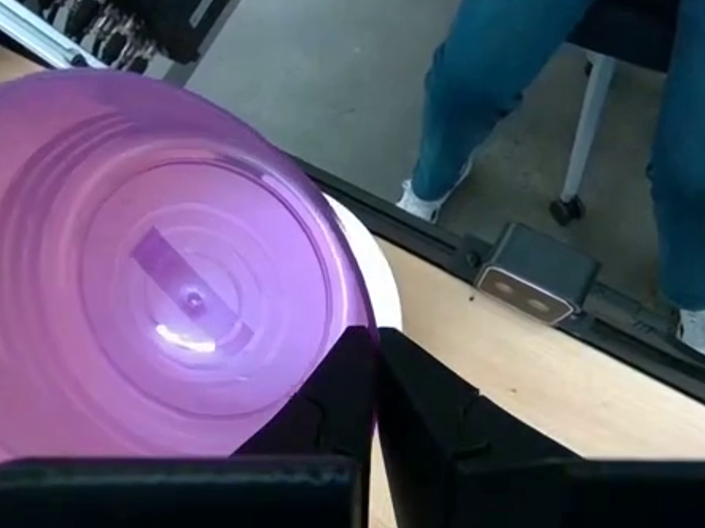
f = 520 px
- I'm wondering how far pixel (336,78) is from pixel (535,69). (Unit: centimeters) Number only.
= 66.6
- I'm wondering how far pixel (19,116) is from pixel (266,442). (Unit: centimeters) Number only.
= 10.0
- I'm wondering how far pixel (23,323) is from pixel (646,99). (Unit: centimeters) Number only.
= 119.9
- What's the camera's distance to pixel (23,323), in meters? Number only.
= 0.137
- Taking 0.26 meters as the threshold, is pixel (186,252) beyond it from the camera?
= no
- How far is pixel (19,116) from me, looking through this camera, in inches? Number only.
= 4.5
